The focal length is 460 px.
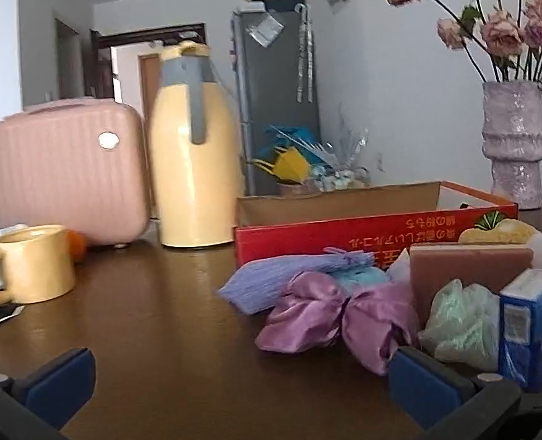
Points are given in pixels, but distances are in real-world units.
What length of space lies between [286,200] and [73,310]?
356 millimetres

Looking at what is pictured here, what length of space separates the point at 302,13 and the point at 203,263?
3.017 metres

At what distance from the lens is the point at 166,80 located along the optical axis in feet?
2.243

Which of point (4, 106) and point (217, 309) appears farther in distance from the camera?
point (4, 106)

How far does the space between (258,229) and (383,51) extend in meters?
1.758

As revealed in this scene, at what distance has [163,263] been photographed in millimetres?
623

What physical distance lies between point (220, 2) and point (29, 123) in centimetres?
453.9

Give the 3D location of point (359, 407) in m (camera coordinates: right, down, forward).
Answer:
(0.056, 0.116, 0.268)

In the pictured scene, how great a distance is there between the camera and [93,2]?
439.0cm

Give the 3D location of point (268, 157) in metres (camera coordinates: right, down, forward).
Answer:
(-0.014, -0.439, 3.246)

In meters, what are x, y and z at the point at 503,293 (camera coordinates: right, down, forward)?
(0.132, 0.040, 0.236)

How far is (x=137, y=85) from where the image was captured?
16.517 feet

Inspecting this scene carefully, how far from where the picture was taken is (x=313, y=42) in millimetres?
3196

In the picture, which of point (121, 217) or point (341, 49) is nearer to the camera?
point (121, 217)

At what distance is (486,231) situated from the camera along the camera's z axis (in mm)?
452

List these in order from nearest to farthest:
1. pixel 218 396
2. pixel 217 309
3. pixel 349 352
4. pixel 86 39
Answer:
pixel 218 396, pixel 349 352, pixel 217 309, pixel 86 39

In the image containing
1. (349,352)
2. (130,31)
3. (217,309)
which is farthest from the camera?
(130,31)

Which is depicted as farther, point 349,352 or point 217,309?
point 217,309

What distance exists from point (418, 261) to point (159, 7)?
196.22 inches

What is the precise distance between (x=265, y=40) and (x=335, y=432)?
326.7 centimetres

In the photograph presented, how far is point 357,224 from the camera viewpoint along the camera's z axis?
0.475 m

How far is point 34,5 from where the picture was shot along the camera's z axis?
9.104 feet

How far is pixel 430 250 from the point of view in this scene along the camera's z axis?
0.341m
